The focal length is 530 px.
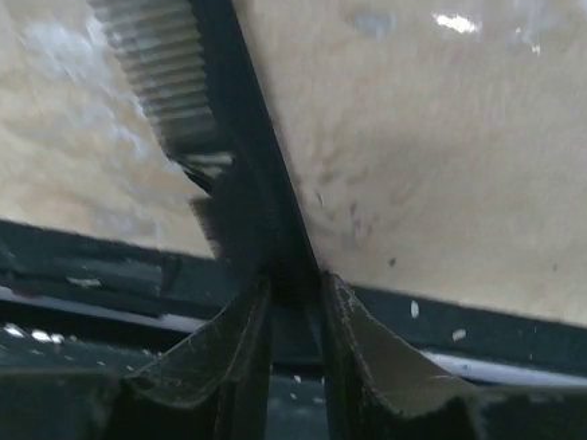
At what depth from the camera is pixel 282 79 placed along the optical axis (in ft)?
0.380

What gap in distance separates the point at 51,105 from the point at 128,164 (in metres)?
0.022

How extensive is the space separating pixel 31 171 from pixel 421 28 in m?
0.100

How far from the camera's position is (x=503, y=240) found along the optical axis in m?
0.137

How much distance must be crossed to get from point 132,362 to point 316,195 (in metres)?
0.086

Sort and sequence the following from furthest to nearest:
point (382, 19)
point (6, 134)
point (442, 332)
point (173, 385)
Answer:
point (442, 332)
point (6, 134)
point (382, 19)
point (173, 385)

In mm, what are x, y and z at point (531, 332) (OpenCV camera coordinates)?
(72, 34, 158)

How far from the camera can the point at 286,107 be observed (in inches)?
4.70

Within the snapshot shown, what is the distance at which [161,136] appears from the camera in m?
0.126

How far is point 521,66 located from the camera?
11.0 centimetres

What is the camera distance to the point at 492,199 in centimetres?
13.0

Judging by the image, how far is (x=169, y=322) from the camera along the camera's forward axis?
0.165 meters

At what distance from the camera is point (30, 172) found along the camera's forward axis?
135 millimetres

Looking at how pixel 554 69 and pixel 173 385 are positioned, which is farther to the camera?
pixel 554 69

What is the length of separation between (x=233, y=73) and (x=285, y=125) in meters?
0.017

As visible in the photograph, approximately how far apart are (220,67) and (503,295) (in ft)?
0.324

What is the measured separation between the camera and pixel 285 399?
0.580 feet

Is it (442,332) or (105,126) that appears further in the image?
(442,332)

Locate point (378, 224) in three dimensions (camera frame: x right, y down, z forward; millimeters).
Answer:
(22, 1, 137)

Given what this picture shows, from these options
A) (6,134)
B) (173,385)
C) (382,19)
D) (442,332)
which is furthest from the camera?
(442,332)

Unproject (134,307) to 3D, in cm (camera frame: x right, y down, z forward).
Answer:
(-4.9, 2.7, 16.2)

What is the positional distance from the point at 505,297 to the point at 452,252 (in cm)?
2.4

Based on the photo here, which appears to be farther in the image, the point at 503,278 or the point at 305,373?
the point at 305,373
